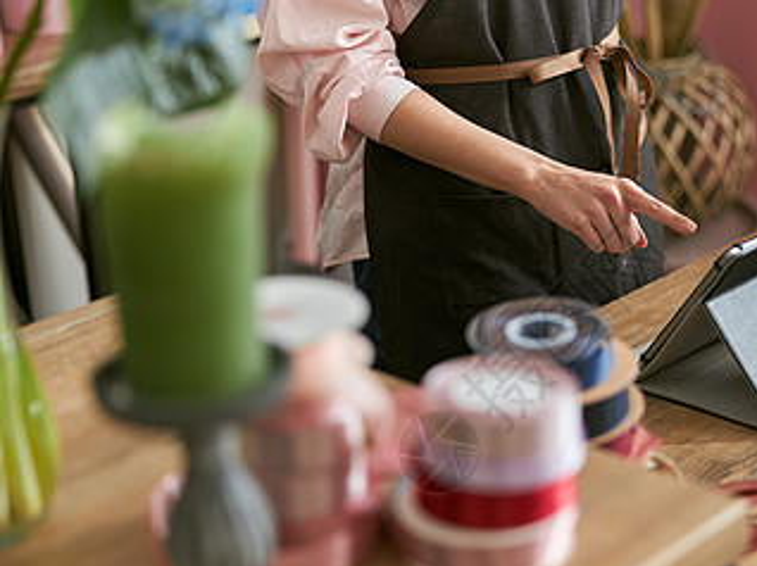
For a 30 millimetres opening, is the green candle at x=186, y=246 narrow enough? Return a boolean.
False
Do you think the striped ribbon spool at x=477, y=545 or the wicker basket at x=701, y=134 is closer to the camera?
striped ribbon spool
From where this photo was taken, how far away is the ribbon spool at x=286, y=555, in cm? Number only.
112
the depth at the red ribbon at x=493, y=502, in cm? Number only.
114
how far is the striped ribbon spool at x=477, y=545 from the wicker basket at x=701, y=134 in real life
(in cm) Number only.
235
